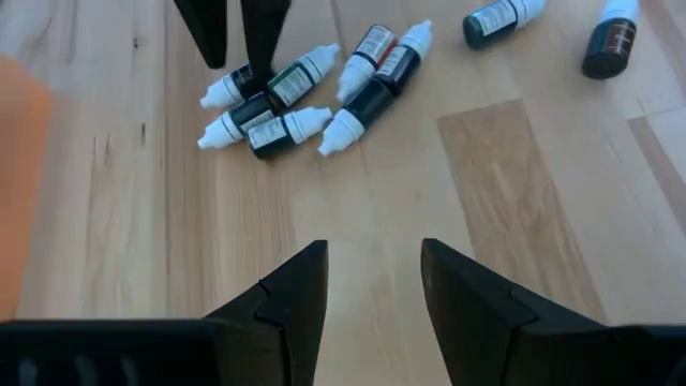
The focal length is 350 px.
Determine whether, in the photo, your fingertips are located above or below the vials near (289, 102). Below.
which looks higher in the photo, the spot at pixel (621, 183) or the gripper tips The spot at pixel (621, 183).
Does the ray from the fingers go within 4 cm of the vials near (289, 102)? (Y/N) N.
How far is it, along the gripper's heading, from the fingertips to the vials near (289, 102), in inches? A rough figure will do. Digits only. 4
